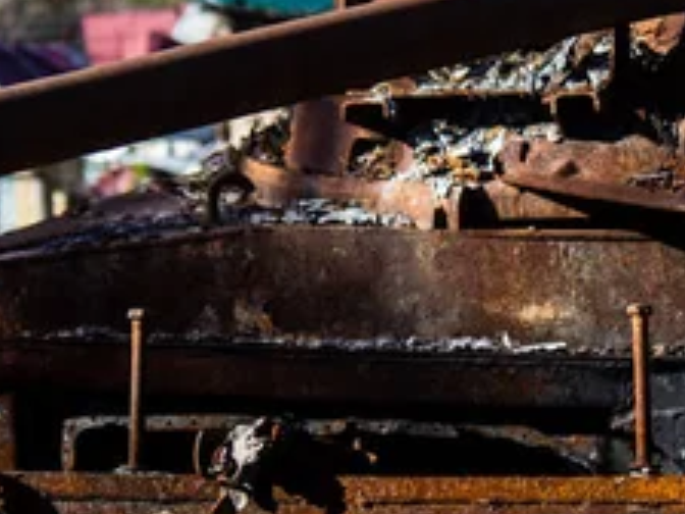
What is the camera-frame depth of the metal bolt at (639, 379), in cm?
385.4
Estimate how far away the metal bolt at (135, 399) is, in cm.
421.1
